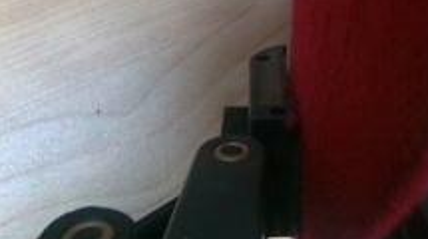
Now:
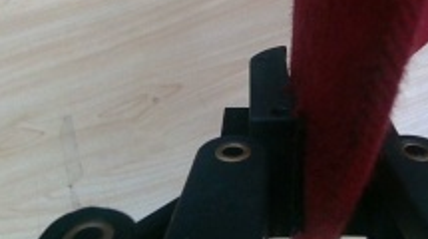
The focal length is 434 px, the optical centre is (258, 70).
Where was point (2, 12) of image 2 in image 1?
out of view
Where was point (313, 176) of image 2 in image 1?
on the gripper
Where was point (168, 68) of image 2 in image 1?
out of view
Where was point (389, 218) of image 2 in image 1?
on the gripper
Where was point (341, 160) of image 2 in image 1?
on the gripper
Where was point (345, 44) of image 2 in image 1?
on the gripper
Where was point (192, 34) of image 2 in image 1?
out of view
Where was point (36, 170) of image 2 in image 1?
out of view
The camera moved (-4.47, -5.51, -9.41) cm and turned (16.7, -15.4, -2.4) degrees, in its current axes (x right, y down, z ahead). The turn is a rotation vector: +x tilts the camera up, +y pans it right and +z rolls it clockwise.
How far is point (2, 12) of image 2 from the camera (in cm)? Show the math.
In image 1: out of view, so can't triangulate
Depth by eye ≈ 38.6 cm
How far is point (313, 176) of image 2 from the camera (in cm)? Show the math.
In image 1: it moves with the camera, so can't triangulate
Depth by eye ≈ 8.2 cm
